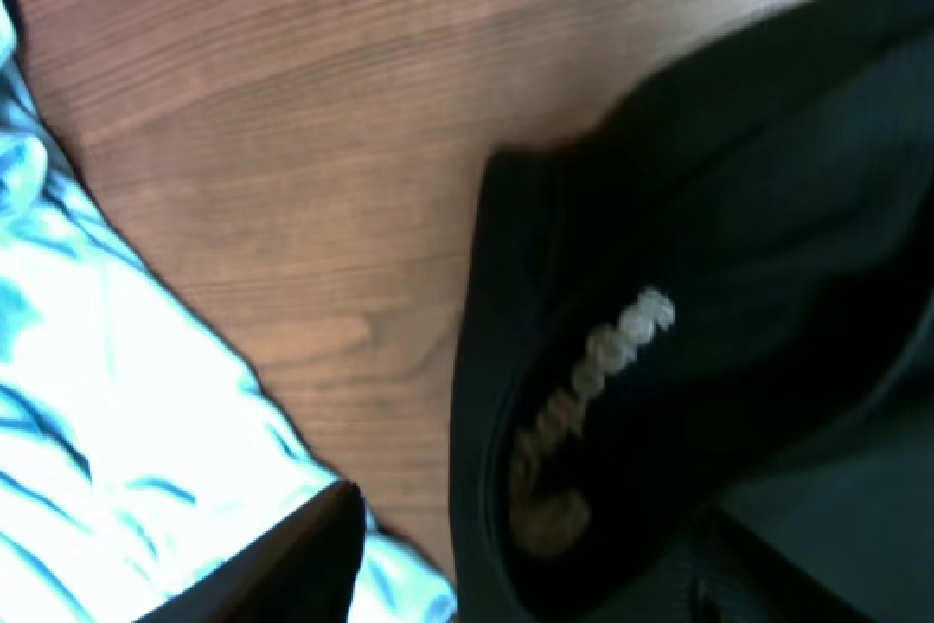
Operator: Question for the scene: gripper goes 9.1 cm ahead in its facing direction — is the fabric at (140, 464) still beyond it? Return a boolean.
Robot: True
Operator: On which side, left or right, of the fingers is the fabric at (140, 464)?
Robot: Left
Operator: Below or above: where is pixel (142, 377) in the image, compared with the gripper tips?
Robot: Above
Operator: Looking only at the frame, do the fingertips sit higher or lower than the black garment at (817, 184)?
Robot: Lower
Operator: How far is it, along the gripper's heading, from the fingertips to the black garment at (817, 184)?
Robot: Around 0.083 m
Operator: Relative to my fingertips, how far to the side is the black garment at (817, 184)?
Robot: 0.082 m to the right
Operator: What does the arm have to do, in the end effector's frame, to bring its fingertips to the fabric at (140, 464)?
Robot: 0.175 m to the left; 0.103 m down; 0.128 m forward
